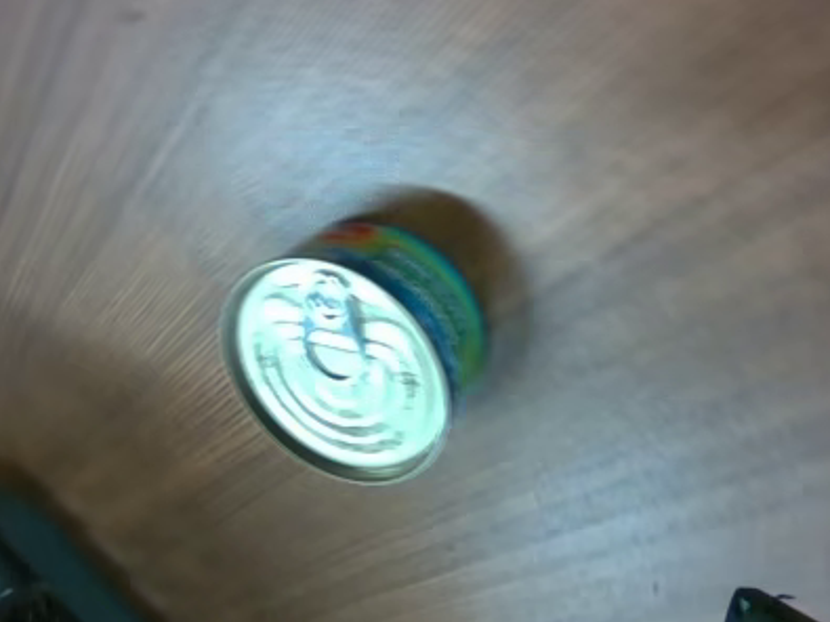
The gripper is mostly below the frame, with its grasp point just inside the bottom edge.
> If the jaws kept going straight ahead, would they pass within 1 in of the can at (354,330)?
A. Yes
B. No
A.
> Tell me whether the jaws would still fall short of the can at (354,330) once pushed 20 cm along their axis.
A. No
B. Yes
A.
